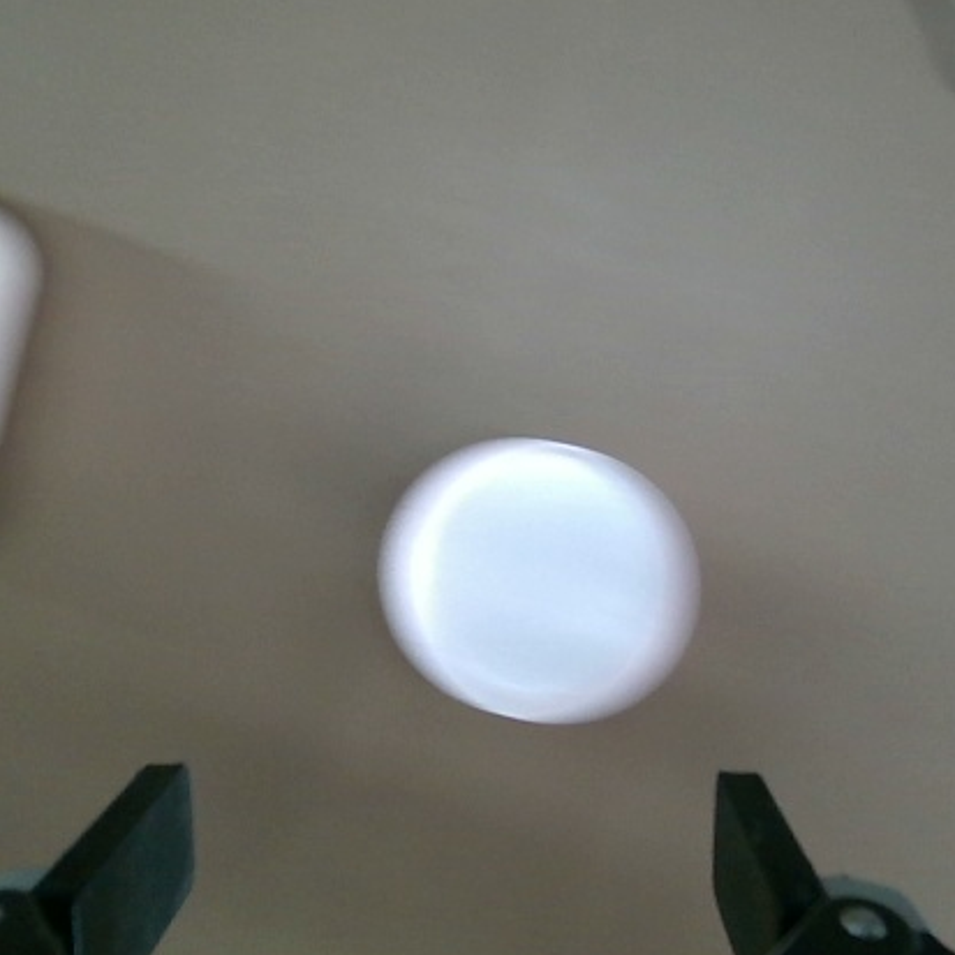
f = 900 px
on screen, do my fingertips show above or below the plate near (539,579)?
below
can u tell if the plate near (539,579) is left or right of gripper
right
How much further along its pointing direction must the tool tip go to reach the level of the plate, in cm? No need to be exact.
43 centimetres
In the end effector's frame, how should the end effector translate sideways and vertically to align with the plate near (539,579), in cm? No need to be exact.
right 3 centimetres; down 6 centimetres
